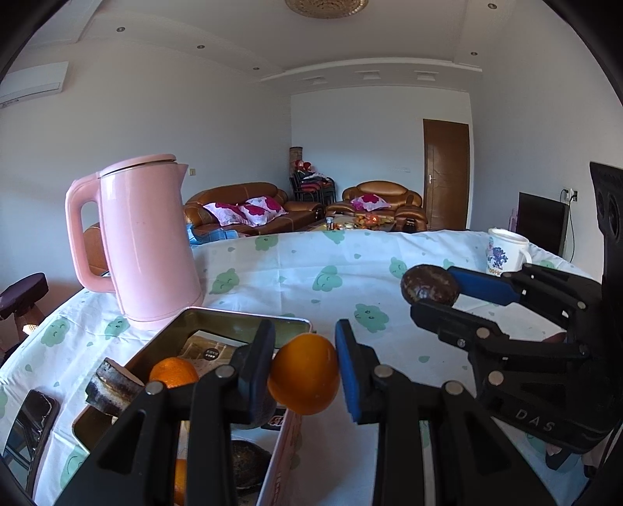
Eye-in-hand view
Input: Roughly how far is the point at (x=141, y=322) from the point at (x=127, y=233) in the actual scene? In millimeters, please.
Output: 124
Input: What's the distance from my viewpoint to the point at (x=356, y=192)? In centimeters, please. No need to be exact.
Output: 385
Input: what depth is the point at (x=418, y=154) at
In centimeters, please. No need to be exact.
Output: 357
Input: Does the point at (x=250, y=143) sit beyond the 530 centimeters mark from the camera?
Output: no
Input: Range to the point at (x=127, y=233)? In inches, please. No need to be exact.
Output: 9
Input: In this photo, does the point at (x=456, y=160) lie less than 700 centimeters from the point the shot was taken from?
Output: yes
